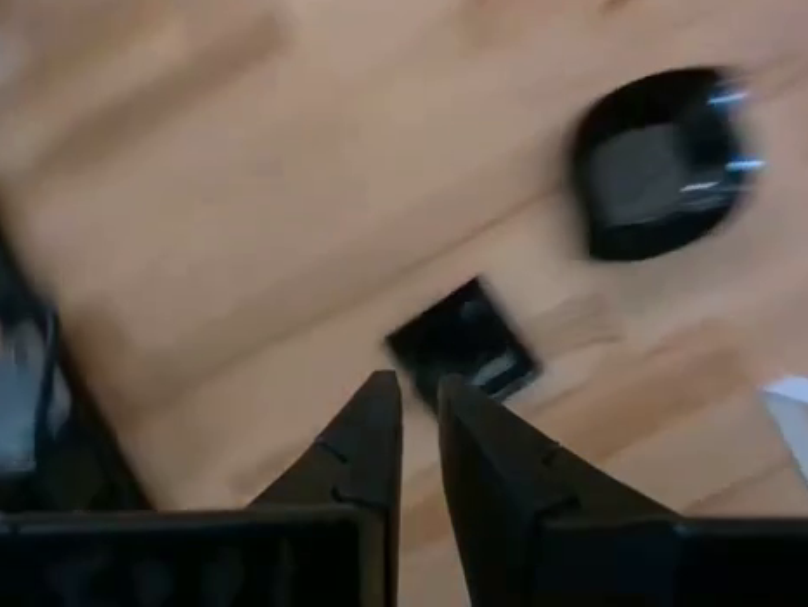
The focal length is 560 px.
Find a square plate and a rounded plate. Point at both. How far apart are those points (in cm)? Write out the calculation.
Square plate: at (467, 340), depth ≈ 30.0 cm
Rounded plate: at (659, 165), depth ≈ 28.9 cm
Difference across the image ≈ 13.4 cm
Depth difference = 30.0 - 28.9 = 1.1 cm
Straight-line distance = sqrt(difference across the image^2 + depth difference^2) = sqrt(13.4^2 + 1.1^2) = 13.4 cm
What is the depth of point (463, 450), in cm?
8.4
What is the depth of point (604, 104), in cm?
28.2
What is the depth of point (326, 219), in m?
0.314
